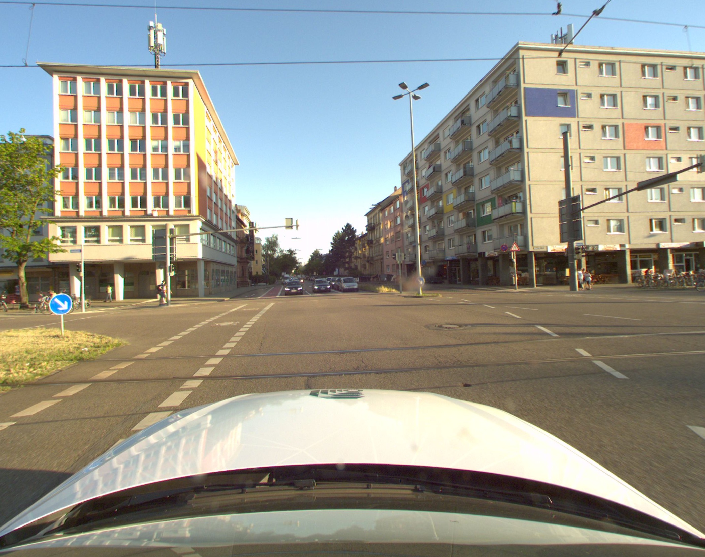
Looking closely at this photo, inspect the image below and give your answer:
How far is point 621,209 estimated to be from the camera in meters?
30.5

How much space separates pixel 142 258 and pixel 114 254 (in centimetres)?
241

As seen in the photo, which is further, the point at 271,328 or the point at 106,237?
the point at 106,237

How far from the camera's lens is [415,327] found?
8.40 meters

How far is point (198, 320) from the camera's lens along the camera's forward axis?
10856 mm

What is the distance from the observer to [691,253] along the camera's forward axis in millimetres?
35068

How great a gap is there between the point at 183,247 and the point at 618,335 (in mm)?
33074

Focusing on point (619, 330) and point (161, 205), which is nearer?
point (619, 330)

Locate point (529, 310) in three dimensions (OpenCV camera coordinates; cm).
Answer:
(562, 101, 1089)

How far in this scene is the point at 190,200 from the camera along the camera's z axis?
31469mm

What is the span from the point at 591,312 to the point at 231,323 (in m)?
10.9

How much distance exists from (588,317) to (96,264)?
44.4 metres

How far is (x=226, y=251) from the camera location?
158 ft

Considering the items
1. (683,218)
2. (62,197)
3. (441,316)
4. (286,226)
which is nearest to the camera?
(441,316)

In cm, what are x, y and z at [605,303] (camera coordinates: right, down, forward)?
(906, 88, 1243)

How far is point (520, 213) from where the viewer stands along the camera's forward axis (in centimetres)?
2905

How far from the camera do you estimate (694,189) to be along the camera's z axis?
1297 inches

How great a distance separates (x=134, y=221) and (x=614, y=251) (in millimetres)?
47653

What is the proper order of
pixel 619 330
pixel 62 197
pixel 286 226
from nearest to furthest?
1. pixel 619 330
2. pixel 286 226
3. pixel 62 197

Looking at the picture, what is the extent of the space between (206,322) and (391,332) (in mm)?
6290

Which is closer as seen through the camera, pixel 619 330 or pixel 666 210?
pixel 619 330

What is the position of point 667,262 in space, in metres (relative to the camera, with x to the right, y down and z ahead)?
(28.55, -1.46, 31.58)

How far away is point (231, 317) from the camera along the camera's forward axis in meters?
11.4
